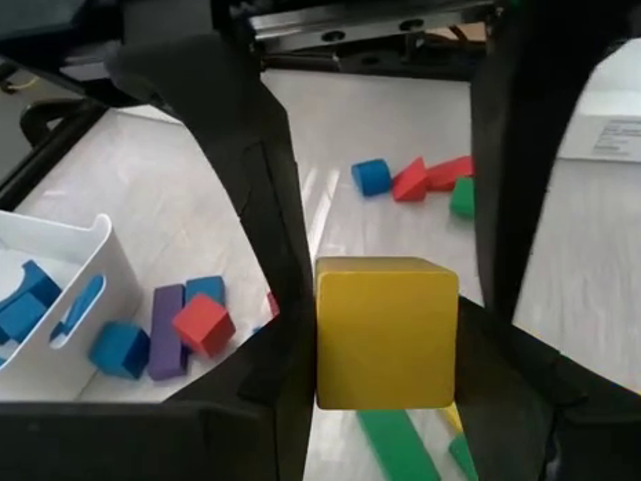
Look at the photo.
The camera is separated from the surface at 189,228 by forty-three centimetres.
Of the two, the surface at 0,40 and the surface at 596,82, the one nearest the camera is the surface at 0,40.
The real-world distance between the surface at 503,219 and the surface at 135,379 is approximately thirty-one centimetres.
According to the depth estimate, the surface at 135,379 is thirty-three centimetres from the camera.
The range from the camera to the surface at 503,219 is ten centimetres.
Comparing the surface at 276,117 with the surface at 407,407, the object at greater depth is the surface at 276,117.
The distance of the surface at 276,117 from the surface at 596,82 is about fifty-two centimetres.
